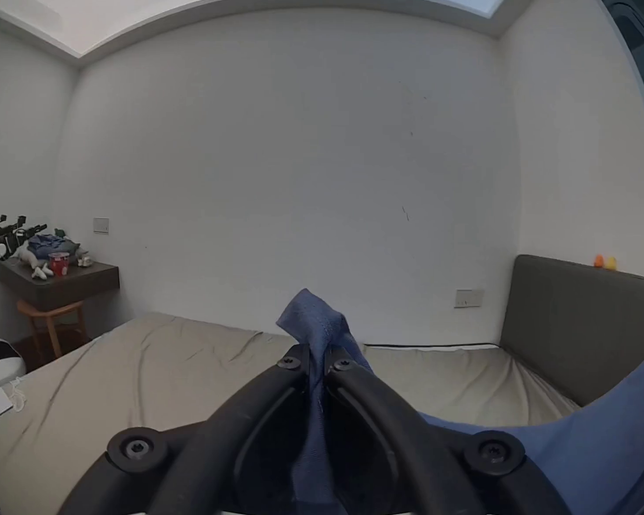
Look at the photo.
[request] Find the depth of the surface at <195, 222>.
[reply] 114.7 cm.
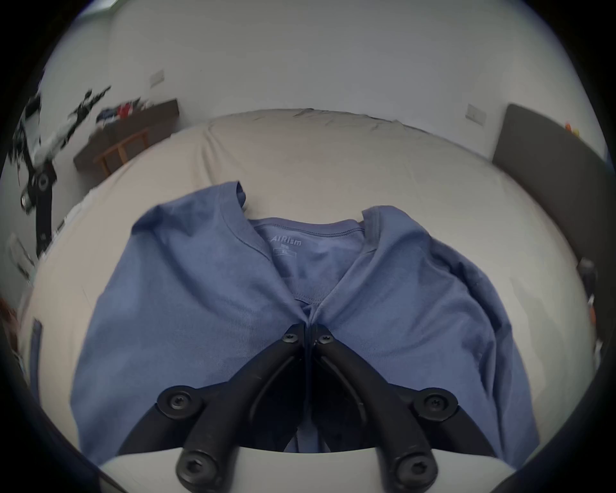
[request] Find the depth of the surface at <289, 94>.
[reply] 79.7 cm.
